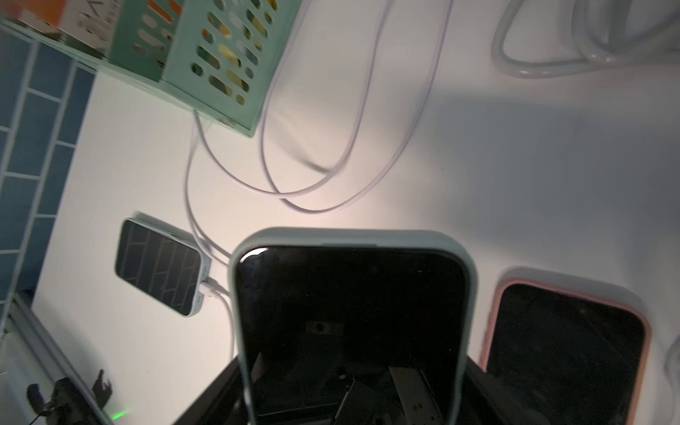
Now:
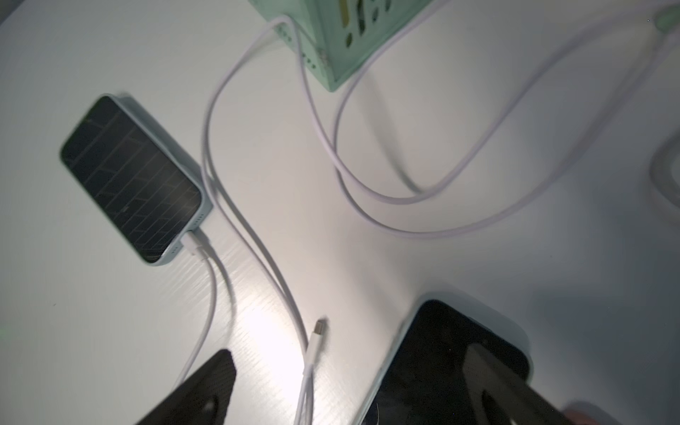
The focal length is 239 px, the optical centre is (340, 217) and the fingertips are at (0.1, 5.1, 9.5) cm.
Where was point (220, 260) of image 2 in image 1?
[228, 291]
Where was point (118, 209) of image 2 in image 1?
[156, 289]
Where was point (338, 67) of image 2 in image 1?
[244, 121]
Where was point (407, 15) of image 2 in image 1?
[276, 55]
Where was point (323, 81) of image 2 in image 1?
[241, 134]
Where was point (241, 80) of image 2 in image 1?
[197, 161]
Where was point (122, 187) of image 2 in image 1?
[153, 272]
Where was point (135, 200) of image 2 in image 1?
[163, 277]
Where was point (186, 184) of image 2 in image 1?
[189, 251]
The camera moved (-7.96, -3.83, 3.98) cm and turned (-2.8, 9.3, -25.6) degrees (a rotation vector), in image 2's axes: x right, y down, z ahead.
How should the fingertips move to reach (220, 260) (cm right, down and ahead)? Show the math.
Same point in image 1: (228, 291)
Lens distortion: small
Without the rotation = (228, 291) rotated by (2.8, -9.3, 25.6) degrees = (157, 216)
Shift in x = 157 − 220 = -63 px
Pixels from centre = 157 − 340 = -183 px
Depth = (focal length × move right − pixels from centre × move ahead) ÷ shift = (239 × (-7.96) − (-183) × 3.98) ÷ (-63) = (-1902.44 − (-728.34)) ÷ (-63) = -1174.1 ÷ (-63) = 18.6 cm
Right of the camera ≈ -9.4 cm
Down from the camera ≈ 3.2 cm
From the fingertips = (right, down, depth) − fingertips = (-9.4, 3.2, 18.6) − (0.1, 5.1, 9.5) = (-9.5, -1.9, 9.1) cm
If I closed now, would that point be between the fingertips? no
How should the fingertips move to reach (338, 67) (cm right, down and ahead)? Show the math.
Same point in image 1: (244, 121)
Lens distortion: small
Without the rotation = (244, 121) rotated by (2.8, -9.3, 25.6) degrees = (254, 56)
Shift in x = 254 − 338 = -84 px
Pixels from centre = 254 − 340 = -86 px
Depth = (focal length × move right − pixels from centre × move ahead) ÷ shift = (239 × (-7.96) − (-86) × 3.98) ÷ (-84) = (-1902.44 − (-342.28)) ÷ (-84) = -1560.16 ÷ (-84) = 18.6 cm
Right of the camera ≈ -0.2 cm
Down from the camera ≈ -10.9 cm
From the fingertips = (right, down, depth) − fingertips = (-0.2, -10.9, 18.6) − (0.1, 5.1, 9.5) = (-0.3, -16.0, 9.1) cm
If I closed now, would that point be between the fingertips? no
